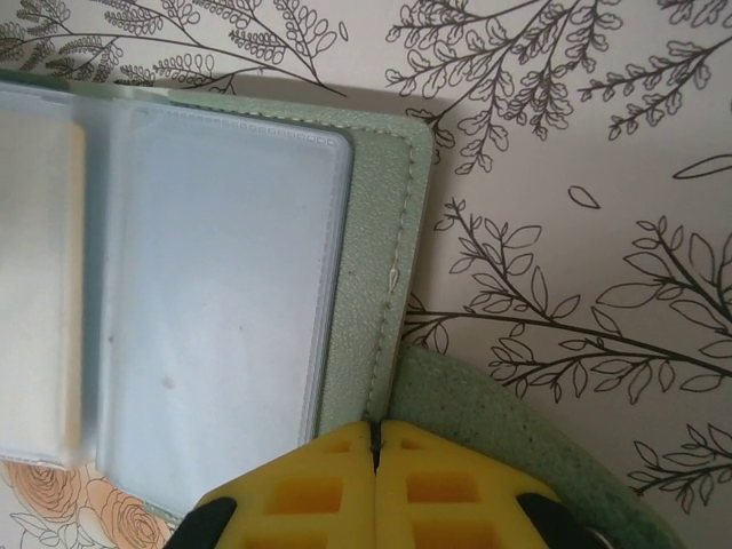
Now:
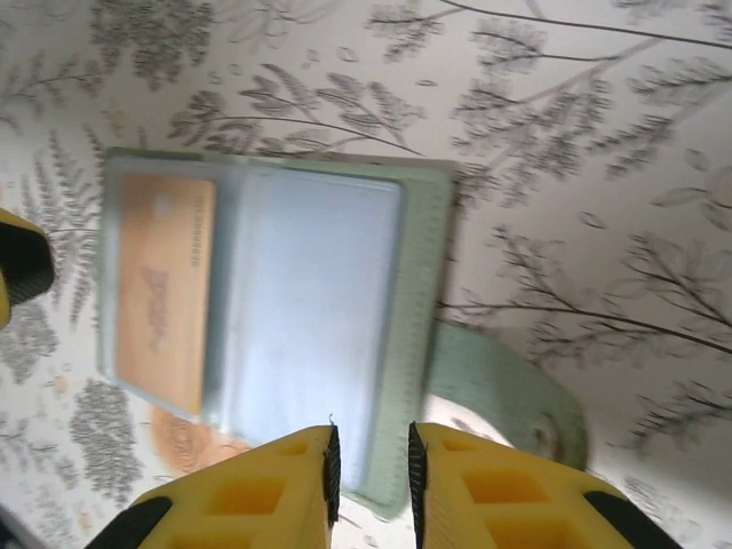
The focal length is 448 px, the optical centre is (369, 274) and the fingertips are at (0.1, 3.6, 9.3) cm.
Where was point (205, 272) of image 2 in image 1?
[73, 258]
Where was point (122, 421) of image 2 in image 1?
out of view
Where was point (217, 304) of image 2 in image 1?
[93, 301]
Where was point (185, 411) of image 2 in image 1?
[51, 446]
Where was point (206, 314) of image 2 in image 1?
[80, 315]
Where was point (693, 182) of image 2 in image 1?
[730, 146]
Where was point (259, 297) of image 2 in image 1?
[143, 298]
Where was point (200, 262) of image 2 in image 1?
[64, 243]
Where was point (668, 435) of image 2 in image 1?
[670, 492]
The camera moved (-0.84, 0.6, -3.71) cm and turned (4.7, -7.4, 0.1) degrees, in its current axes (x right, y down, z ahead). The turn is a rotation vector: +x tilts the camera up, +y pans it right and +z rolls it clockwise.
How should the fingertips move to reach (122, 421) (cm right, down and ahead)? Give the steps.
Same point in image 1: out of view, so can't triangulate
Depth by eye ≈ 20.9 cm
Right of the camera ≈ -11.6 cm
Down from the camera ≈ 7.0 cm
From the fingertips = (right, down, depth) - fingertips = (-11.6, 7.0, 20.9) - (0.1, 3.6, 9.3) = (-11.7, 3.4, 11.6) cm
Would the fingertips close on that exact spot? no
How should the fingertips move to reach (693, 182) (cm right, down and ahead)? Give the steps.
Same point in image 1: (730, 146)
Lens distortion: small
Without the rotation = (730, 146) rotated by (-4.7, 7.4, -0.1) degrees = (827, 171)
Disparity in x = 827 - 693 = 134 px
Pixels from centre = 827 - 369 = 458 px
Depth = (focal length · move right - pixels from centre · move ahead) / disparity = (448 · (-0.84) - 458 · (-3.71)) / 134 = (-376.32 - (-1699.18)) / 134 = 1322.86 / 134 = 9.9 cm
Right of the camera = (x - centre x) · depth / focal length = (693 - 369) · 9.9 / 448 = 7.2 cm
Down from the camera = (y - centre y) · depth / focal length = (182 - 274) · 9.9 / 448 = -2.0 cm
From the fingertips = (right, down, depth) - fingertips = (7.2, -2.0, 9.9) - (0.1, 3.6, 9.3) = (7.1, -5.6, 0.6) cm
Would the fingertips close on that exact spot? no
